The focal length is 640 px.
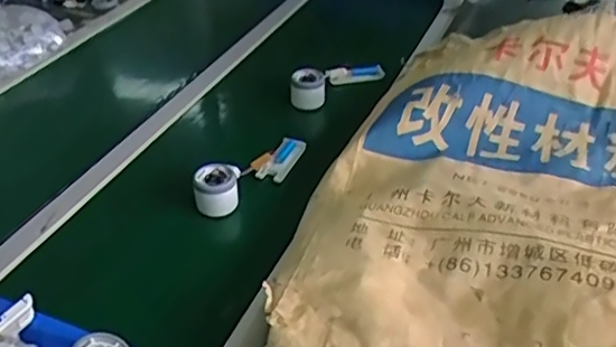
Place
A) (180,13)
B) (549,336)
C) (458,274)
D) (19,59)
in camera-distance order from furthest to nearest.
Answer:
1. (180,13)
2. (19,59)
3. (458,274)
4. (549,336)

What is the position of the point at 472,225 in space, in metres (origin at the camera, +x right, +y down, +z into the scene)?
(0.177, 0.056, 0.695)

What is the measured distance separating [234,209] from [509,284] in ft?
1.285

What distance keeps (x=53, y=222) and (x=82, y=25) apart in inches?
26.06

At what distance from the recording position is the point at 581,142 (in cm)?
85.0

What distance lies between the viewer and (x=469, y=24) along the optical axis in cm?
147.3

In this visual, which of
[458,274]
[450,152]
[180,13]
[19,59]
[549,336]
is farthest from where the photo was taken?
[180,13]

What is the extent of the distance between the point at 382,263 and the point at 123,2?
105.8 centimetres

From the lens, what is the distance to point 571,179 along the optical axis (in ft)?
2.602

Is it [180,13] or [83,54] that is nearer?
[83,54]

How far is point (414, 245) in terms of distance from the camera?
69.2 centimetres

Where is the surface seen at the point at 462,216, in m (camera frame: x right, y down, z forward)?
(0.170, 0.048, 0.712)

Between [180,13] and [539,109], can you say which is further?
[180,13]

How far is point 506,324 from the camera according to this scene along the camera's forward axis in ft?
2.035

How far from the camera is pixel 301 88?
108.1 cm

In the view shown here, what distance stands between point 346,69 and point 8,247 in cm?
61.8

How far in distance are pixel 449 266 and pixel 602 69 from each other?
37.9 centimetres

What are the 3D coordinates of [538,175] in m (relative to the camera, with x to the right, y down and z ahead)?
(0.288, 0.002, 0.806)

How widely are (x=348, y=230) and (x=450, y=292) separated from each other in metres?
0.136

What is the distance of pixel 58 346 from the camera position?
0.644 m

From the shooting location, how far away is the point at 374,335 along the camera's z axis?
1.993 feet

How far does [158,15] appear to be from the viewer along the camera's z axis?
1840mm

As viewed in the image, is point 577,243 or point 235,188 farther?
point 235,188
